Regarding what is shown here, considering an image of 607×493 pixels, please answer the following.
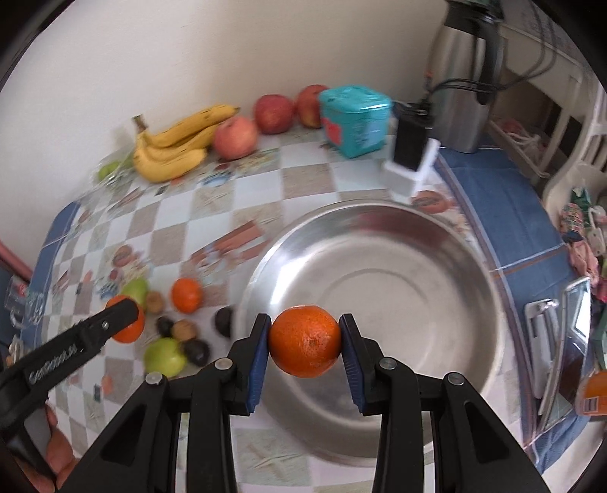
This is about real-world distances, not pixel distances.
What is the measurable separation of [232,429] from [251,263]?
0.171 meters

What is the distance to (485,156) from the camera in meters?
0.284

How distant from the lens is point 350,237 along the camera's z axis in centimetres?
23.3

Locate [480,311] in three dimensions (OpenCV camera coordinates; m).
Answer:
(0.165, 0.047, 0.165)

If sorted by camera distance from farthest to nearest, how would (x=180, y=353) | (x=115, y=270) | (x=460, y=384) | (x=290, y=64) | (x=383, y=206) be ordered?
(x=290, y=64) > (x=115, y=270) > (x=383, y=206) > (x=180, y=353) > (x=460, y=384)

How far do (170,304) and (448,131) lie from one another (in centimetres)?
47.2

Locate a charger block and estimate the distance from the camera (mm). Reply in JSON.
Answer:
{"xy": [412, 159], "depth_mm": 226}

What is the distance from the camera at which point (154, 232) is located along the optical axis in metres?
0.290

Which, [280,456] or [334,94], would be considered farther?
[334,94]

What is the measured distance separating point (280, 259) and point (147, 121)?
0.460 metres

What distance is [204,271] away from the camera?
24.7 centimetres

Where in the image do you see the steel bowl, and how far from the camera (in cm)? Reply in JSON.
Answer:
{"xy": [398, 243], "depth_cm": 22.4}

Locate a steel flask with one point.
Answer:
(467, 76)

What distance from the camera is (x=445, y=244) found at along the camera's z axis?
198mm

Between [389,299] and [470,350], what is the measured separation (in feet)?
0.316

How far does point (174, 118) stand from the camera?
0.368 meters

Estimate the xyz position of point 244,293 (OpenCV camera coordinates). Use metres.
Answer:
(-0.050, 0.028, 0.194)

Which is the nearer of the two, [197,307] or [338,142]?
[197,307]

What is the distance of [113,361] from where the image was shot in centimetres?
20.5

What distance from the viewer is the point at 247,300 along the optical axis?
0.191m
